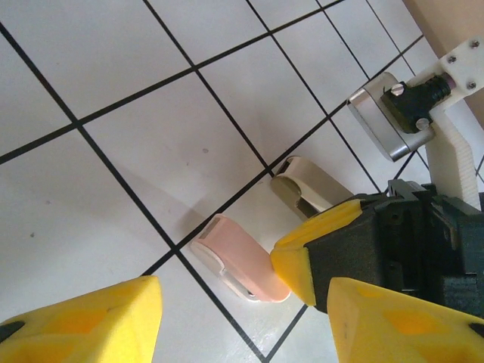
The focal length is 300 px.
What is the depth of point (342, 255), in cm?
14.8
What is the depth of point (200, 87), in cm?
23.6
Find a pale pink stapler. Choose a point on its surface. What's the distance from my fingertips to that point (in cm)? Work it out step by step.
Where the fingertips would meet: pixel (245, 292), depth: about 9.4 cm
Pale pink stapler: pixel (234, 256), depth: about 18.0 cm
Ahead = object depth - fingertip depth = 18.0 - 9.4 = 8.6 cm
Right of the fingertips: about -0.5 cm
Down from the fingertips: about 1.0 cm
Distance = sqrt(ahead^2 + right^2 + down^2) = sqrt(8.6^2 + (-0.5)^2 + 1.0^2) = 8.7 cm
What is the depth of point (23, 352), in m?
0.06
